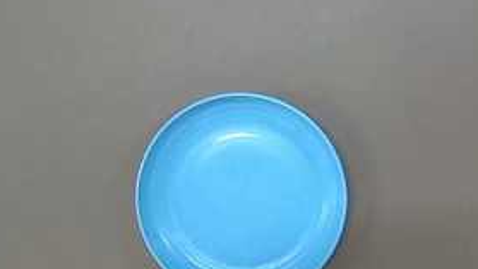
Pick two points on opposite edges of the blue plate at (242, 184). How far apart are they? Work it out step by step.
Physical span ≈ 19.7 cm
Opposite edges: (136, 197), (346, 197)
Span in the image = 346 - 136 = 210 px
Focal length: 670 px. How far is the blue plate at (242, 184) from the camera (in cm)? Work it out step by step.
Depth = focal length · physical span / span in the image = 670 · 19.7 / 210 = 62.9 cm
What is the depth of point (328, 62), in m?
0.637
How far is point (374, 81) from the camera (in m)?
0.637
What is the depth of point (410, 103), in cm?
63.7
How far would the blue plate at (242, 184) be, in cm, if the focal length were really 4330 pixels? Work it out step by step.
Depth = focal length · physical span / span in the image = 4330 · 19.7 / 210 = 406.2 cm
